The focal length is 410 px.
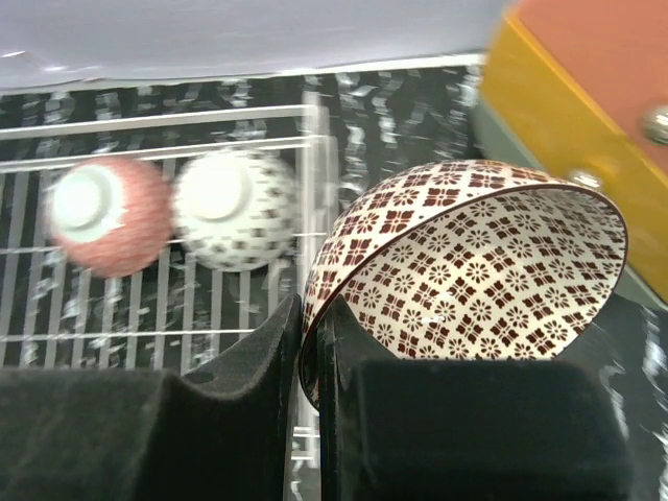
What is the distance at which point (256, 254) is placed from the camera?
341mm

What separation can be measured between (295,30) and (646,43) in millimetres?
320

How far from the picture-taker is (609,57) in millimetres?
204

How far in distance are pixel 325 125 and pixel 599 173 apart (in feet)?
0.871

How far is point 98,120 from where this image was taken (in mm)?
465

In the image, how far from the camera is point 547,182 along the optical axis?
114 mm

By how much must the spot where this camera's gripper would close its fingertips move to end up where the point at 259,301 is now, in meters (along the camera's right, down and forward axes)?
(-0.067, 0.030, 0.261)

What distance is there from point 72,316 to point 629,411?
500 mm

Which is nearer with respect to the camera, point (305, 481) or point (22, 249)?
point (305, 481)

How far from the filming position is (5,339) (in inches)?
16.87

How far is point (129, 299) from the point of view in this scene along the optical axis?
425 millimetres

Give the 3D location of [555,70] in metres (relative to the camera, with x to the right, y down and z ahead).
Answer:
(0.129, -0.107, 0.237)

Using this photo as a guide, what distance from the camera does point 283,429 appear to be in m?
0.096

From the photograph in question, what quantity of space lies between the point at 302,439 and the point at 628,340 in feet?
1.026

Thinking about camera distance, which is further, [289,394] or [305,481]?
[305,481]

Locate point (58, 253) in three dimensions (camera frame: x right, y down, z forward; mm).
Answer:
(-300, -1, 442)

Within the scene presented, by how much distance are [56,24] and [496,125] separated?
438 millimetres

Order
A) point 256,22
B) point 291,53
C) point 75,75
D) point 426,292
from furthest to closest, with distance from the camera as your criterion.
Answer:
point 75,75
point 291,53
point 256,22
point 426,292

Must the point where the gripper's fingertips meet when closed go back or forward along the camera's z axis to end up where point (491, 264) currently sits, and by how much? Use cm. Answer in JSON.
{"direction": "forward", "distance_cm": 2.9}

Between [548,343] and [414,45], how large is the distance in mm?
370

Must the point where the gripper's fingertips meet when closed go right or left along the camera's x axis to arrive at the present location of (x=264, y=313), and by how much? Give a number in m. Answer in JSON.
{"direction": "left", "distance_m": 0.062}

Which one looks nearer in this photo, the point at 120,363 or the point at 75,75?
the point at 120,363

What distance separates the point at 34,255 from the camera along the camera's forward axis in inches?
17.54

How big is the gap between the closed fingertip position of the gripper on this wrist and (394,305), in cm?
4.7

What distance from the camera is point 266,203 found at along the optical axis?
33.0 centimetres

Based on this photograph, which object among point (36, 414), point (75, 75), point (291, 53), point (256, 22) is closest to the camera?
point (36, 414)

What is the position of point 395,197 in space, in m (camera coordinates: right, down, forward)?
(0.017, -0.016, 0.115)
